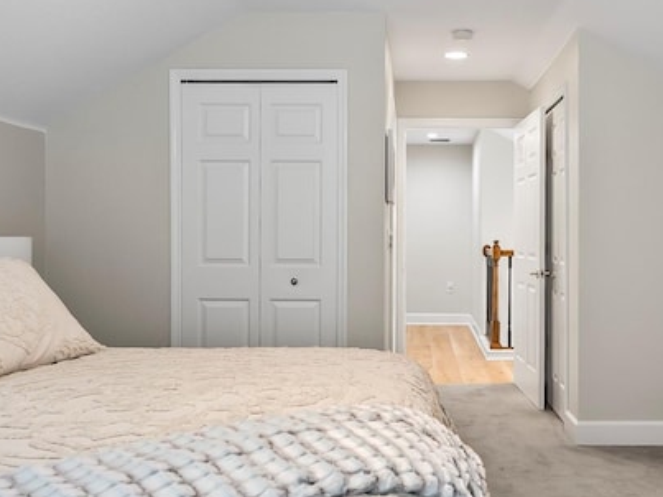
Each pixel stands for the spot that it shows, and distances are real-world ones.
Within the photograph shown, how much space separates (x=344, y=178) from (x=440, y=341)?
4062 mm

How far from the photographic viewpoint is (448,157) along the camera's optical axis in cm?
845

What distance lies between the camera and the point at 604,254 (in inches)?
126

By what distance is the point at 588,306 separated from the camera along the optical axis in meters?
3.21

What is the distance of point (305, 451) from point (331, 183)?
94.5 inches

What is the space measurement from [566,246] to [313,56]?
1.92 metres

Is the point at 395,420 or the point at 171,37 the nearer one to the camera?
the point at 395,420

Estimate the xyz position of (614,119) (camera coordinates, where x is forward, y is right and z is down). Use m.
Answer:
(3.19, 1.65, -0.75)

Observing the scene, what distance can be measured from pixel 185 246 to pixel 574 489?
2459 millimetres

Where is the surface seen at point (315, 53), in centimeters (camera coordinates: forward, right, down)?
(339, -8, -113)

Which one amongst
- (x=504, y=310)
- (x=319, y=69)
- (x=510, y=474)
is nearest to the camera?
(x=510, y=474)

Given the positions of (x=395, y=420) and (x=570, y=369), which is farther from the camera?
(x=570, y=369)

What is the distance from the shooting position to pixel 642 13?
2753 mm

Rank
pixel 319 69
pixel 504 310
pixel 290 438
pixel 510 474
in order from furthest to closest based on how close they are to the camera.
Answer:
pixel 504 310, pixel 319 69, pixel 510 474, pixel 290 438

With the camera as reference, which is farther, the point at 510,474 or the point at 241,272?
the point at 241,272

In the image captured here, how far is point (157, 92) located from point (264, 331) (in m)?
1.51

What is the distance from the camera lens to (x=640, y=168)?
10.4ft

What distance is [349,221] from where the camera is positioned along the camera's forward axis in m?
3.34

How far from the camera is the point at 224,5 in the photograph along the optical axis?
10.8ft

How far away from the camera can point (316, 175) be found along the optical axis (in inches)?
133

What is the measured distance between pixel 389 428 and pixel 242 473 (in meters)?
0.34

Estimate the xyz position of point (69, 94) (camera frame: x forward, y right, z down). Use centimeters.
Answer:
(339, -142, -84)

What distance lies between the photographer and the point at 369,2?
128 inches
